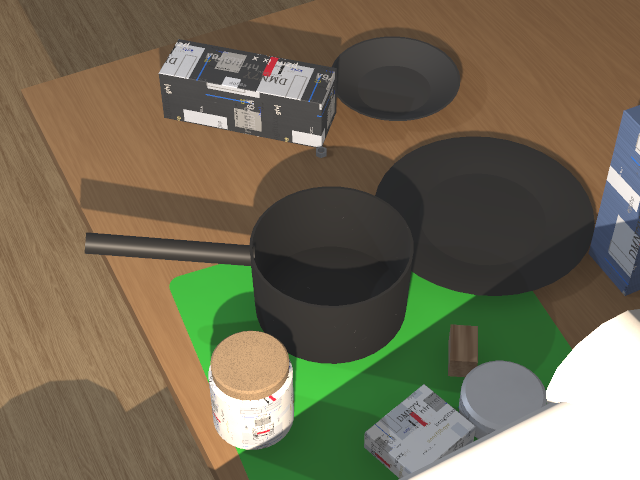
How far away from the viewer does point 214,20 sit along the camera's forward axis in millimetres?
2731

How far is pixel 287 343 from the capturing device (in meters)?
1.27

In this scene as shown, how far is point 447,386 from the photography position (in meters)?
1.25

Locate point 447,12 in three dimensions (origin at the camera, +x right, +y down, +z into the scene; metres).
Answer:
(0.176, -0.313, 1.680)

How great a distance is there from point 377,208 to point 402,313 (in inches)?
4.61

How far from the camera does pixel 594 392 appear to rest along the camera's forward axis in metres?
0.78

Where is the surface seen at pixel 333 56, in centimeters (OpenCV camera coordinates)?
(1.8, -24.3, 161.6)

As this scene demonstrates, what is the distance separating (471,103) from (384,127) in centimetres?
12.1

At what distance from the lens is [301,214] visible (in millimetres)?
1335

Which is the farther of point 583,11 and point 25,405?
point 25,405

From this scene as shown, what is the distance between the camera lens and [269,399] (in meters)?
1.15

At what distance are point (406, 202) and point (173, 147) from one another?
11.78 inches

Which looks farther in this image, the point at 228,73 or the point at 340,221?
the point at 228,73

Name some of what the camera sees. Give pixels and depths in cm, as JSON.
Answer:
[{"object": "box", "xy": [418, 433], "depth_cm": 118.4}, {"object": "jar", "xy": [251, 390], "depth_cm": 113.3}]

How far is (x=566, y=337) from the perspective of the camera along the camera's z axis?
1299 mm

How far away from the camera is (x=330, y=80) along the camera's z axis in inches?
57.85

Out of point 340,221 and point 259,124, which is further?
point 259,124

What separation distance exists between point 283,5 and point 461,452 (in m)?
2.07
